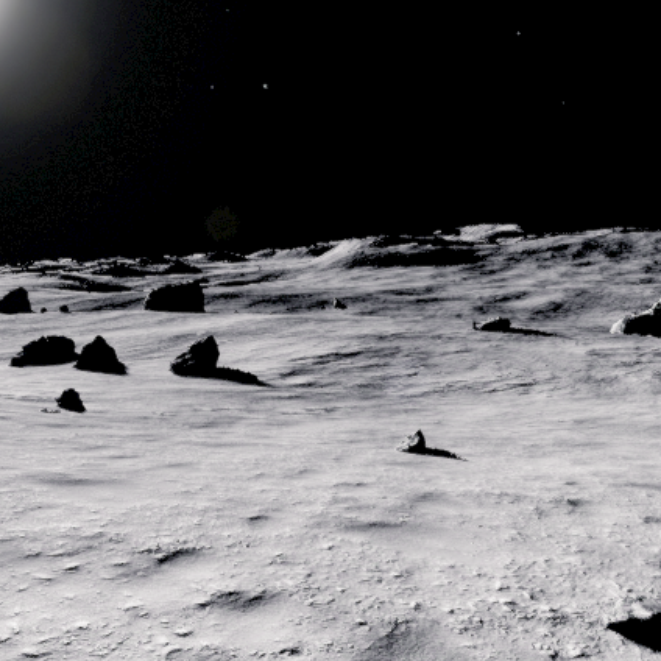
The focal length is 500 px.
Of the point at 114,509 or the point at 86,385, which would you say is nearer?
the point at 114,509

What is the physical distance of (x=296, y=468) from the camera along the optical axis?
890 centimetres

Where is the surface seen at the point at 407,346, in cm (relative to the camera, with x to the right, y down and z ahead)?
(548, 116, 3683)

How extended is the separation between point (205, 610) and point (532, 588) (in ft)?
9.07

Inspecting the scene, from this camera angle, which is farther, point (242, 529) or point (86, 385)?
point (86, 385)

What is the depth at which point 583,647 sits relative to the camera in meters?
3.60

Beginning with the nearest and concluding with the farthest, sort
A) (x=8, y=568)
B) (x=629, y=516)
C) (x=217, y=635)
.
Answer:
(x=217, y=635)
(x=8, y=568)
(x=629, y=516)

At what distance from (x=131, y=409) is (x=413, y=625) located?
14.2 meters

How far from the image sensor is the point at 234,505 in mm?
6381

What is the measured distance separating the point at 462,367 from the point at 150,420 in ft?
62.6

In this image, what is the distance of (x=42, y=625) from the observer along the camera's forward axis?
10.6ft

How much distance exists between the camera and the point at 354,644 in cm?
337

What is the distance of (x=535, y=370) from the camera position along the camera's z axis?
27371mm

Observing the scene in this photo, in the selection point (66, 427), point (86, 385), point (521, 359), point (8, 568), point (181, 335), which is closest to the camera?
point (8, 568)

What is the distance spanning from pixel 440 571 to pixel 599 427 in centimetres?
1302

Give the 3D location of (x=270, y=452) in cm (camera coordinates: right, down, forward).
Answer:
(-126, 249, 1034)

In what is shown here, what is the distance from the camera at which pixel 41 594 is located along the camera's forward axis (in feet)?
12.0

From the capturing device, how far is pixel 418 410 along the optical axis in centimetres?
1836

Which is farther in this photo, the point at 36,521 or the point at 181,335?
the point at 181,335

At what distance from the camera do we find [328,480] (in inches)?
321

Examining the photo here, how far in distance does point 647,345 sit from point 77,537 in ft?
135

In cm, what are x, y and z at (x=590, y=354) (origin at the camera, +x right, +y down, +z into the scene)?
(1603, 145, 3233)

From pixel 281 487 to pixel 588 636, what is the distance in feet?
14.9
